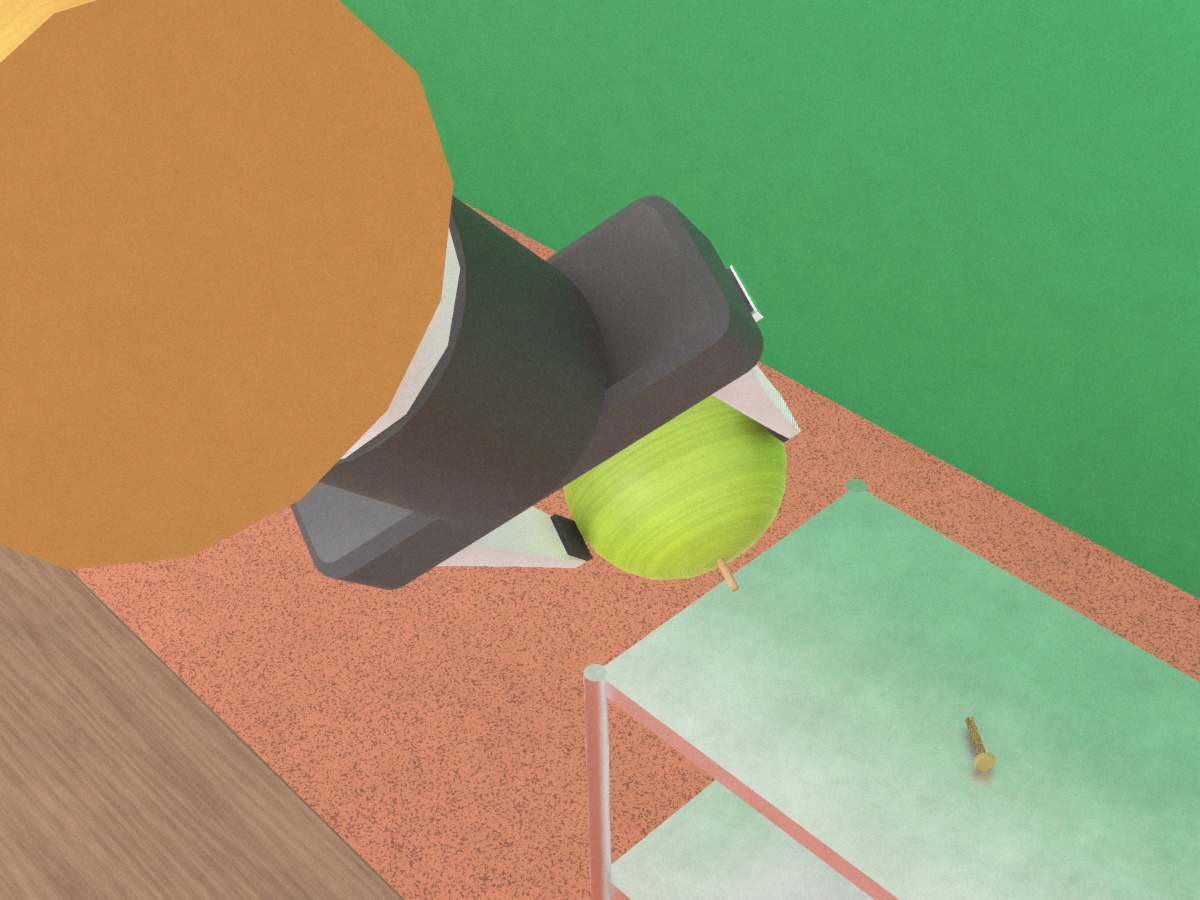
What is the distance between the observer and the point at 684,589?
230.4cm

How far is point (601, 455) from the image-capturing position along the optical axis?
36.9 centimetres

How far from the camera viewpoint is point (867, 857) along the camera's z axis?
1.03 meters

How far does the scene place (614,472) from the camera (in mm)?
451

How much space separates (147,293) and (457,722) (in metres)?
1.96

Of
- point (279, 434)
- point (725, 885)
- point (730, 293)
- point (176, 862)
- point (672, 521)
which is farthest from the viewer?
point (725, 885)

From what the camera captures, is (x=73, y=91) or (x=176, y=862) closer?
(x=73, y=91)

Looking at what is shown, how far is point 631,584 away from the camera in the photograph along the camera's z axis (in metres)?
2.31

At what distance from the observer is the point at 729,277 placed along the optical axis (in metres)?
0.37

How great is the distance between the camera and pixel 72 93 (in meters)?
0.18

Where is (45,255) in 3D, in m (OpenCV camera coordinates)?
(-0.065, -0.023, 0.186)

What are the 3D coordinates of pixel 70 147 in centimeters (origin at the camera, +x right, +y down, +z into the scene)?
(-6.1, -3.5, 18.1)

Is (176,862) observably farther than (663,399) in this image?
Yes

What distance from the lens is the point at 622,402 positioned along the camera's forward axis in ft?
1.14

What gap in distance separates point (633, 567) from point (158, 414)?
271mm

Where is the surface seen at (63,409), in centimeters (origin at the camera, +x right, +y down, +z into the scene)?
(-6.7, -0.5, 19.7)

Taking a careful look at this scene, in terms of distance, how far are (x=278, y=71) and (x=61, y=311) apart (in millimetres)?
39

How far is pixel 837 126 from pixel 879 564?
4.153 feet

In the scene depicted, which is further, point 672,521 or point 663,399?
point 672,521

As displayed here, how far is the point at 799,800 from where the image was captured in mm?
1072

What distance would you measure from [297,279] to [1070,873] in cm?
92.8

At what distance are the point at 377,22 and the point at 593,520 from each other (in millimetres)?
2854

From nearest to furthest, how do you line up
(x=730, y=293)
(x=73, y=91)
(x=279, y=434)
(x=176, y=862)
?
(x=73, y=91) → (x=279, y=434) → (x=730, y=293) → (x=176, y=862)
